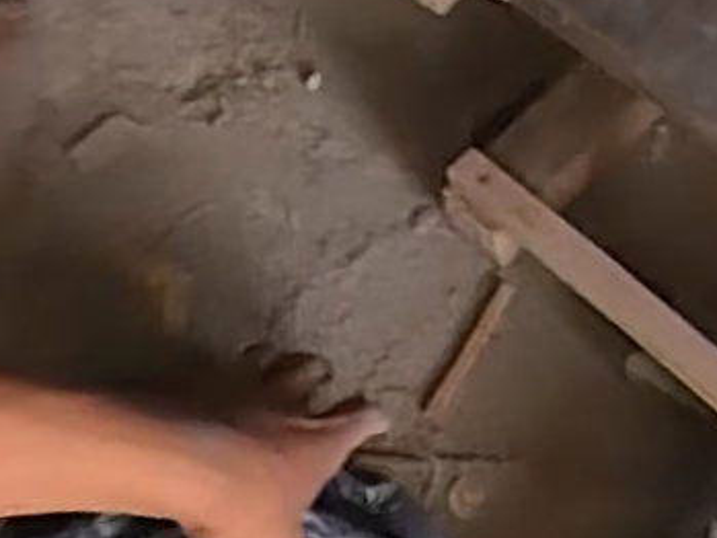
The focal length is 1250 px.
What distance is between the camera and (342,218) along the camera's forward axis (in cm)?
70.8

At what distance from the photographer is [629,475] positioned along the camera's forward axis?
0.627 m

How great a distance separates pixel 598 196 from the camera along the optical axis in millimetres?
733

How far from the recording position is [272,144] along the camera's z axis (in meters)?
0.734

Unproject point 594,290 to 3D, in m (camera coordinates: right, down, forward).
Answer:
(0.117, 0.011, 0.612)

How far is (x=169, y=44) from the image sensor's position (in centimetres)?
77.2

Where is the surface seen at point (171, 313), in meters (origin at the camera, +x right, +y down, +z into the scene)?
(-0.101, 0.024, 0.702)

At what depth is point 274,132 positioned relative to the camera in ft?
2.421

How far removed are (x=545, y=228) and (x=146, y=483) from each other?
27.7 cm

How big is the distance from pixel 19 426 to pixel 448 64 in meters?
0.416

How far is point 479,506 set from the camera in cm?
63.6

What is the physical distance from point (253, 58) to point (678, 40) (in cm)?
44.1

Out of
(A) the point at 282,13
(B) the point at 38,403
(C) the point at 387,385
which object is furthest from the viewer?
(A) the point at 282,13

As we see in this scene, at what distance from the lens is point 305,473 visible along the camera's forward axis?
50.5cm

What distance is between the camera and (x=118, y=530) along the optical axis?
53.6 cm

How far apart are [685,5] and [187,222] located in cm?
40.5

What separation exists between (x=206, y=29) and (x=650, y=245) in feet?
0.971

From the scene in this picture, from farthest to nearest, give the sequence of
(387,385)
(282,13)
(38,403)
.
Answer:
(282,13), (387,385), (38,403)

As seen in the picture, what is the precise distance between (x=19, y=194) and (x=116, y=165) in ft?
0.180

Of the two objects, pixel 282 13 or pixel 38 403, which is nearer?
pixel 38 403

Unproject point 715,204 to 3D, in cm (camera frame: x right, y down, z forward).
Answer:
(20.2, -3.7, 69.5)

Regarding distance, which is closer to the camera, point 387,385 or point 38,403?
point 38,403
